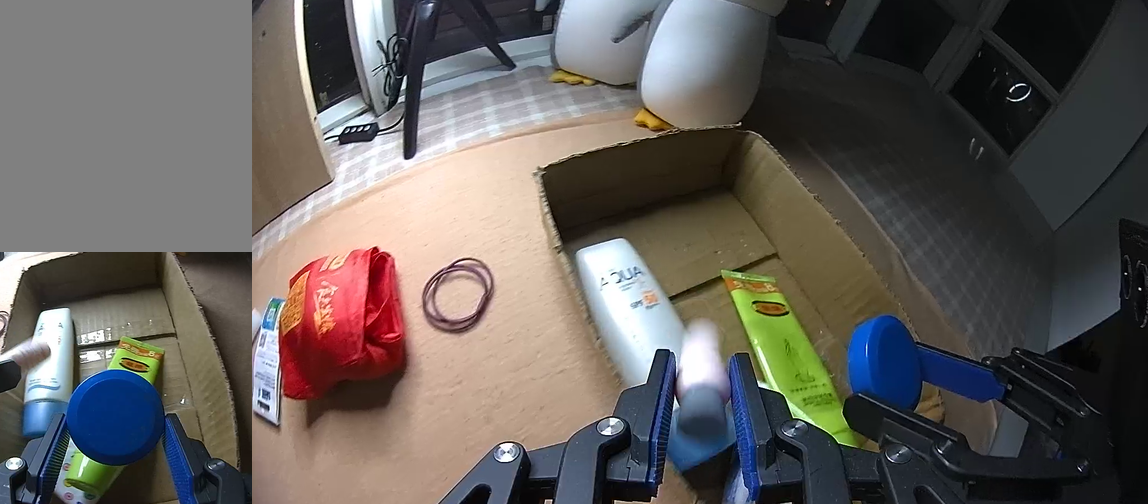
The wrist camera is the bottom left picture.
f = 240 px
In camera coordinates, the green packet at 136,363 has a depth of 213 millimeters.
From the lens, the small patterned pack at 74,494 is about 153 millimeters away.
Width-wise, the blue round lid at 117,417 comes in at 48 millimeters.
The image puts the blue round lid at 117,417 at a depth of 111 millimeters.
